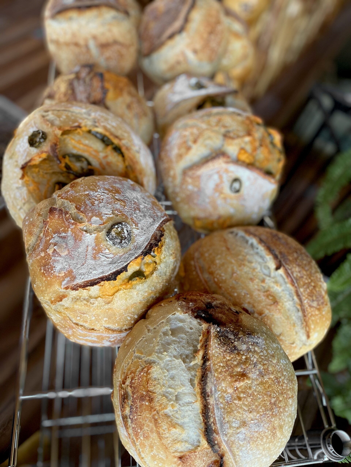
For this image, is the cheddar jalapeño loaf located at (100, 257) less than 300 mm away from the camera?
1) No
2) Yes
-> 1
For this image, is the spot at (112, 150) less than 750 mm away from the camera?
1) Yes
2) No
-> 1
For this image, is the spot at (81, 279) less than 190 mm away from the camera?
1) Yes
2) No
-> 2
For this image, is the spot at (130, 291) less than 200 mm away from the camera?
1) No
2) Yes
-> 1
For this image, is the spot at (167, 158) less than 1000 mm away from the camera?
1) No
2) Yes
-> 2
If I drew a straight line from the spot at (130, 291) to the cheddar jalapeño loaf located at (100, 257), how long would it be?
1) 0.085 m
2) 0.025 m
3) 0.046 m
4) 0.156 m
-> 3
